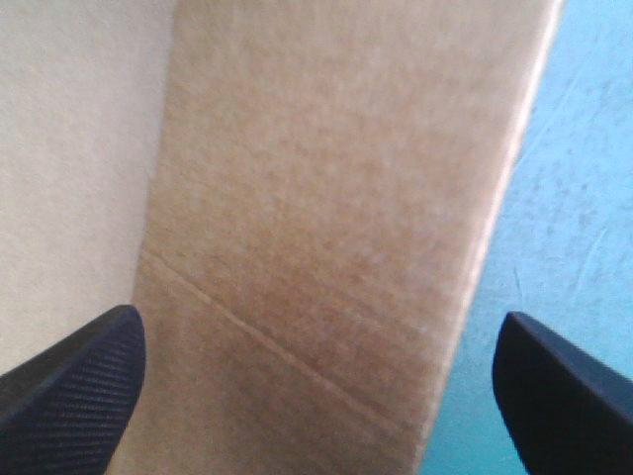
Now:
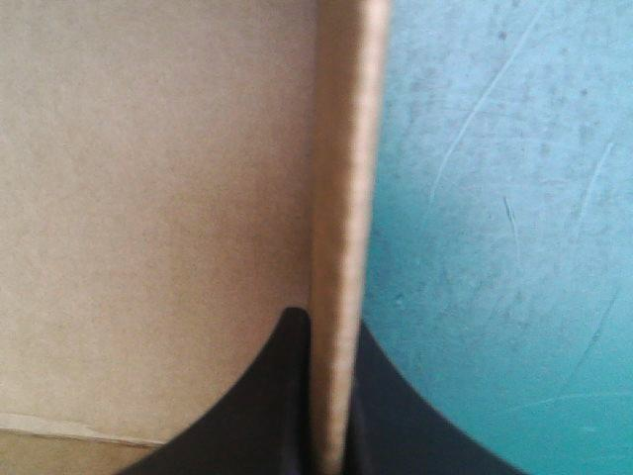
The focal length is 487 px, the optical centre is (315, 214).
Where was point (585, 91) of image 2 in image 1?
[585, 185]
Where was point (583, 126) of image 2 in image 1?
[582, 214]
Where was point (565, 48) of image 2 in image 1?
[570, 150]
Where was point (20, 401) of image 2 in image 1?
hidden
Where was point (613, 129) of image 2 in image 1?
[607, 218]
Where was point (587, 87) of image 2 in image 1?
[587, 182]
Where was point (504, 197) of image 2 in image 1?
[515, 268]
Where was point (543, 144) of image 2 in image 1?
[549, 227]
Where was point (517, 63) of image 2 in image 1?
[531, 159]
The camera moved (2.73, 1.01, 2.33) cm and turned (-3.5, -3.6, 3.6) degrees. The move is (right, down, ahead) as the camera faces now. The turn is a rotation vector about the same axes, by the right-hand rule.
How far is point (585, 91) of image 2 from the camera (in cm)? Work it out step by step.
Same point in image 1: (585, 185)
Lens distortion: small
Without the rotation = (585, 185) rotated by (3.5, 3.6, -3.6) degrees = (625, 135)
Parallax in y = 135 - 91 = 44 px
Pixels from centre = 135 - 214 = -79 px
Depth = (focal length * move down - pixels from centre * move ahead) / parallax = (487 * 1.01 - (-79) * 2.33) / 44 = (491.87 - (-184.07)) / 44 = 675.94 / 44 = 15.4 cm
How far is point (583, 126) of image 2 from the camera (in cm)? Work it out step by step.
Same point in image 1: (582, 214)
Lens distortion: small
Without the rotation = (582, 214) rotated by (3.5, 3.6, -3.6) degrees = (623, 165)
Parallax in x = 623 - 583 = 40 px
Pixels from centre = 623 - 315 = 308 px
Depth = (focal length * move right - pixels from centre * move ahead) / parallax = (487 * 2.73 - 308 * 2.33) / 40 = (1329.51 - 717.64) / 40 = 611.87 / 40 = 15.3 cm
